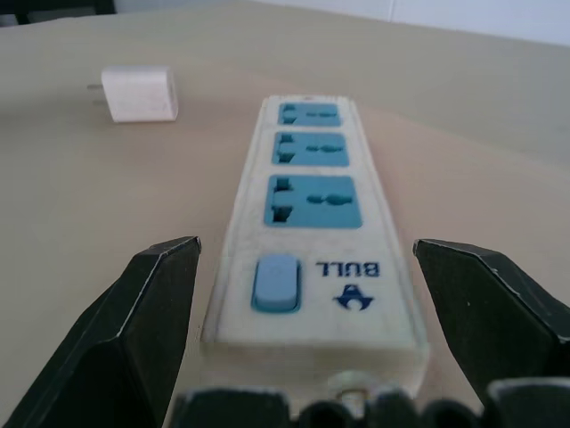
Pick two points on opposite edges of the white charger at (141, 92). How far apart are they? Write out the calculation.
Actual span ≈ 4.9 cm
Edges: (105, 94), (175, 92)
Span in pixels = √((175 - 105)² + (94 - 92)²) = 70 px
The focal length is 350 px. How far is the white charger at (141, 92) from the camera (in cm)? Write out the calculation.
Depth = focal length · actual span / span in pixels = 350 · 4.9 / 70 = 24.5 cm
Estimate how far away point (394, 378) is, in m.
0.088
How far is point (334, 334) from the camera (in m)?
0.087
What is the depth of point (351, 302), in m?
0.094
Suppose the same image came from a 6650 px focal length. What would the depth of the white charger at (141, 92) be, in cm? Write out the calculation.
Depth = focal length · actual span / span in pixels = 6650 · 4.9 / 70 = 465.5 cm
